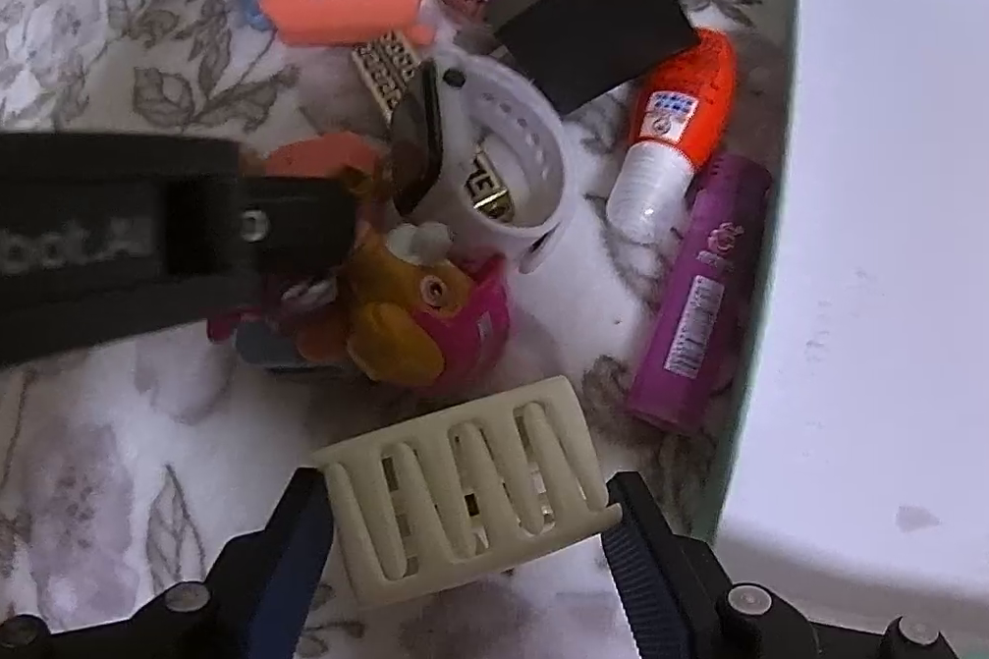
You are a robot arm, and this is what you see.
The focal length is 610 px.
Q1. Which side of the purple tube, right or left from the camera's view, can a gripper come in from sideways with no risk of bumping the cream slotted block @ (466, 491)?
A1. right

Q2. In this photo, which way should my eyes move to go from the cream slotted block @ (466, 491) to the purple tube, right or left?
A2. right

